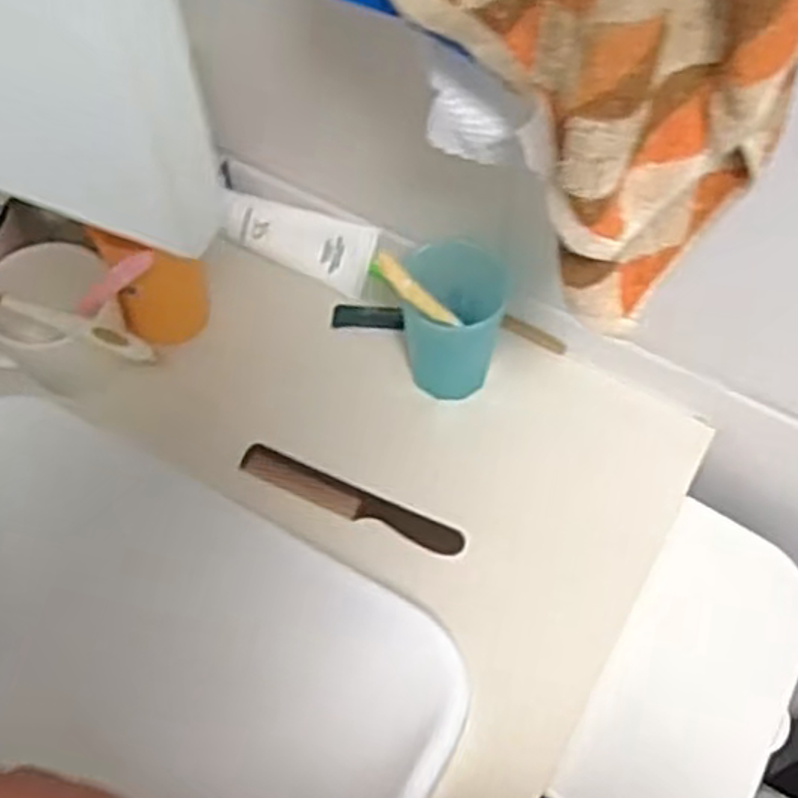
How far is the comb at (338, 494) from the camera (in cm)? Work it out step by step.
Edge pixels: (242, 455), (462, 552)
True span ≈ 17.5 cm
Span in the image = √((462 − 242)² + (552 − 455)²) = 240 px
Focal length ≈ 970 px
Distance from the camera = focal length × true span / span in the image = 970 × 17.5 / 240 = 70.7 cm
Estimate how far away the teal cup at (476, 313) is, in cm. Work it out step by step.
Edge pixels: (450, 240), (450, 401)
True span ≈ 12.2 cm
Span in the image = 401 − 240 = 161 px
Distance from the camera = focal length × true span / span in the image = 970 × 12.2 / 161 = 73.5 cm
